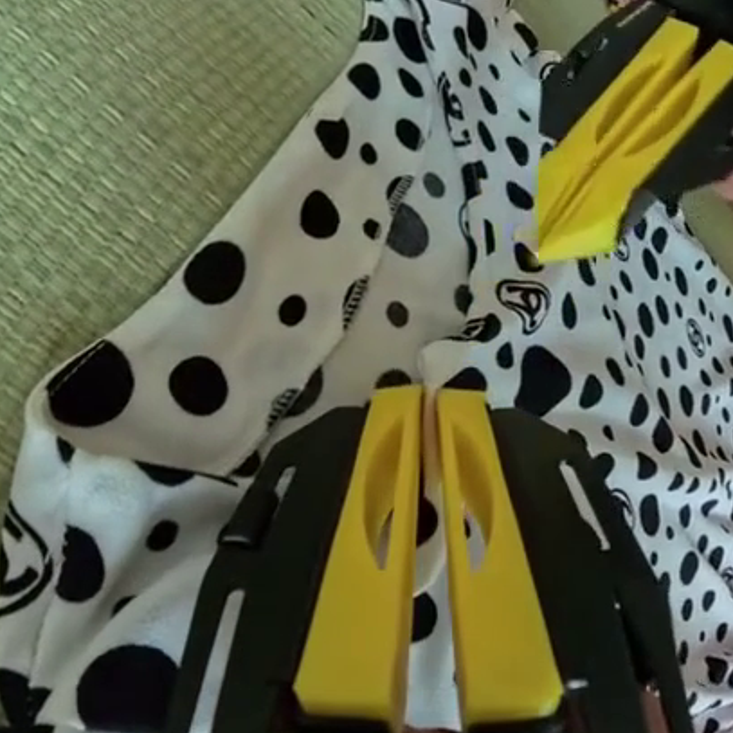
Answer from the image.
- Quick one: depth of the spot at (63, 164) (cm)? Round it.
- 14 centimeters from the camera.
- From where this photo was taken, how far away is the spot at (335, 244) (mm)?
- Estimated at 195 millimeters.
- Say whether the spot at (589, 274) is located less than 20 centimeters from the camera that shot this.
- no
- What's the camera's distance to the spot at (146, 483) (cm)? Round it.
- I'd say 12 centimeters.
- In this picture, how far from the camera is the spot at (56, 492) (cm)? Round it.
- I'd say 11 centimeters.
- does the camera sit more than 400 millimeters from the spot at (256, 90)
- no
